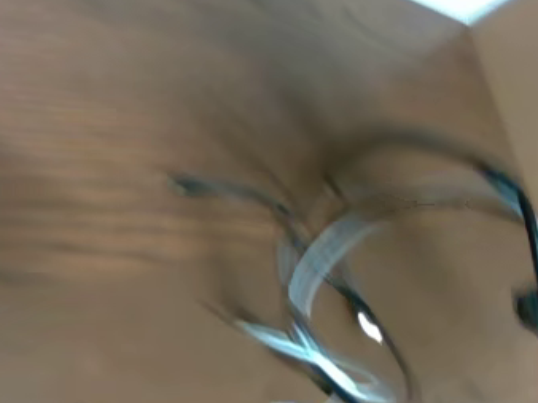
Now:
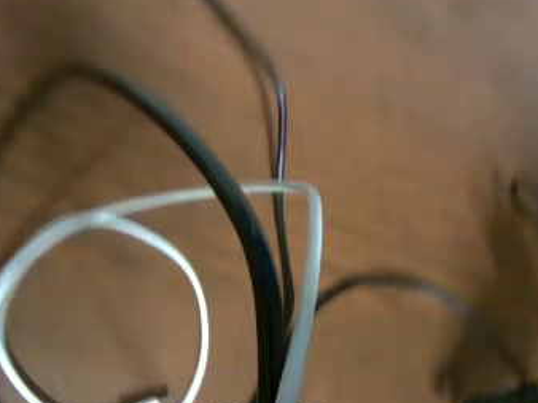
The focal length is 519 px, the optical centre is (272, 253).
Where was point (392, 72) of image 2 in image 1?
[82, 52]
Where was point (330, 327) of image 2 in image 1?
[88, 304]
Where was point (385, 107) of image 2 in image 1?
[85, 86]
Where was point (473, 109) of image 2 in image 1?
[183, 65]
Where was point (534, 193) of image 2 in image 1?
[269, 124]
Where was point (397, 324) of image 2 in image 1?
[161, 279]
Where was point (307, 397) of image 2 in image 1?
[85, 374]
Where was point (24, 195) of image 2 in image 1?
out of view
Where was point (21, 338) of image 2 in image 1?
out of view
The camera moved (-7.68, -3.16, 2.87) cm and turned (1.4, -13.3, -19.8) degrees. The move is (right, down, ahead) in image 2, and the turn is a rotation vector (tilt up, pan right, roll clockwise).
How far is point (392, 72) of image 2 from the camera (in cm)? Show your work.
Same point in image 1: (82, 52)
Lens distortion: small
With the camera's turn undone = (82, 52) rotated by (-1.4, 13.3, 19.8) degrees = (281, 44)
Parallax in x = 281 − 392 = -111 px
Pixels from centre = 281 − 272 = 9 px
Depth = (focal length × move right − pixels from centre × move ahead) / parallax = (519 × (-7.68) − 9 × 2.87) / (-111) = (-3985.92 − 25.83) / (-111) = -4011.75 / (-111) = 36.1 cm
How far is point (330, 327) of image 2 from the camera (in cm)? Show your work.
Same point in image 1: (88, 304)
Lens distortion: small
With the camera's turn undone = (88, 304) rotated by (-1.4, 13.3, 19.8) degrees = (205, 272)
Parallax in x = 205 − 330 = -125 px
Pixels from centre = 205 − 272 = -67 px
Depth = (focal length × move right − pixels from centre × move ahead) / parallax = (519 × (-7.68) − (-67) × 2.87) / (-125) = (-3985.92 − (-192.29)) / (-125) = -3793.63 / (-125) = 30.3 cm
